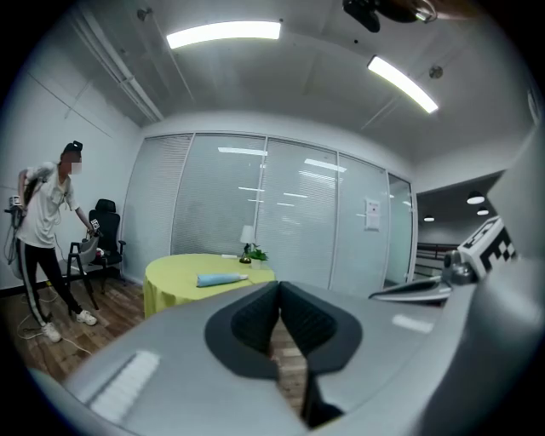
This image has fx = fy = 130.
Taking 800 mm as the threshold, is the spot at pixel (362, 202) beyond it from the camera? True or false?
true
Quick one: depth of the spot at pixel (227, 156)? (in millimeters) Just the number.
1576
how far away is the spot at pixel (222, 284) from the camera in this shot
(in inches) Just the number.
26.4
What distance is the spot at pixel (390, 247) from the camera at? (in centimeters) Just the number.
176.3
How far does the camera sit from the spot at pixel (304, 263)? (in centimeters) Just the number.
157.3
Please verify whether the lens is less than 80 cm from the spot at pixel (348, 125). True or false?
false
